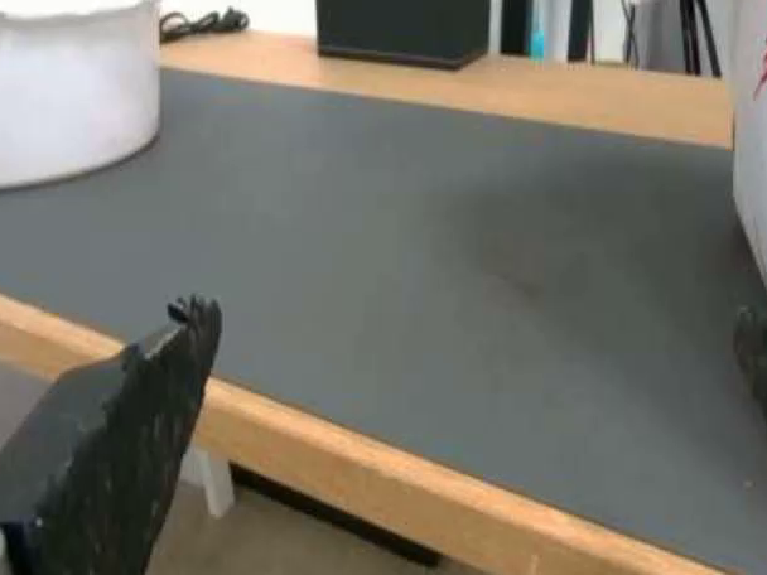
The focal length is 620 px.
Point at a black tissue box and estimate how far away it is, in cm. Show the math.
Position in the image: (408, 9)
Edges: (317, 7), (488, 11)
Size in the image = √((488 - 317)² + (11 - 7)²) = 171 px
True size ≈ 22.3 cm
Distance from the camera = focal length × true size / size in the image = 620 × 22.3 / 171 = 80.9 cm
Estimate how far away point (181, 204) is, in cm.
43.0
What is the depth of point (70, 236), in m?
0.391
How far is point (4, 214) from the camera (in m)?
0.417
